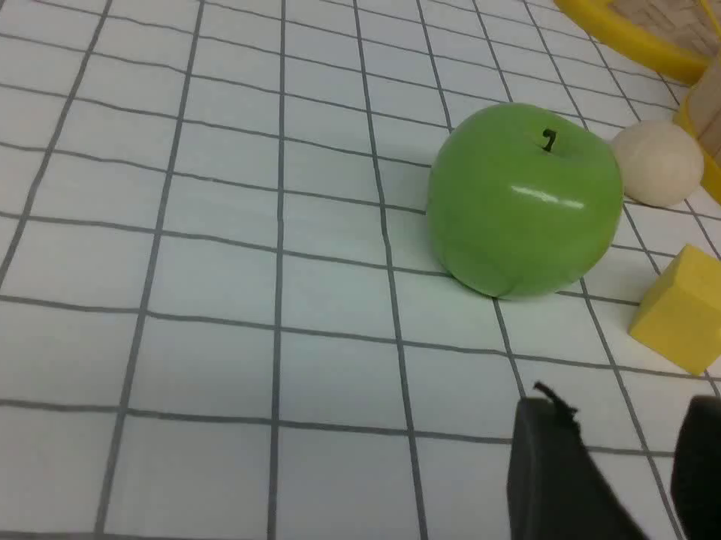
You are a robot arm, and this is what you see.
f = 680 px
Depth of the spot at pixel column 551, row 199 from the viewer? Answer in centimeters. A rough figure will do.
~25 centimeters
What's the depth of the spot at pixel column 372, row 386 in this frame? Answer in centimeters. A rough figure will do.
~25 centimeters
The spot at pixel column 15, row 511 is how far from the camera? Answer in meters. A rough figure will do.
~0.18 meters
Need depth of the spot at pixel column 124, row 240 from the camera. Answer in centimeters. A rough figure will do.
~26 centimeters
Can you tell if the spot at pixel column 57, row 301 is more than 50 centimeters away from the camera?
no
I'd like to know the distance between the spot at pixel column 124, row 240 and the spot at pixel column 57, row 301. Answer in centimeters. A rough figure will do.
~4 centimeters
